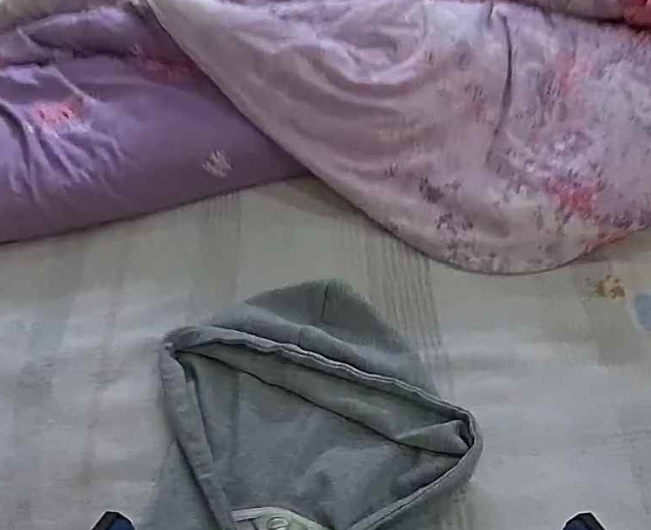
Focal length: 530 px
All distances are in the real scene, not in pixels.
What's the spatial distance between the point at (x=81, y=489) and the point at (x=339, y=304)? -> About 32.4 centimetres apart.
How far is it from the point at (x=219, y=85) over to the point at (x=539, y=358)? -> roughly 51.9 centimetres
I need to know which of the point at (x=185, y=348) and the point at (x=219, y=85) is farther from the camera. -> My answer is the point at (x=219, y=85).
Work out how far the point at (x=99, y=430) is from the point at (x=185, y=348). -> That's roughly 12.8 centimetres.
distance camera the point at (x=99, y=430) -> It's roughly 49.8 centimetres from the lens.
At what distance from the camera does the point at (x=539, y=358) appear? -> The point at (x=539, y=358) sits about 50.1 centimetres away.
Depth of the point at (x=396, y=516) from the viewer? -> I'd say 38.6 centimetres.
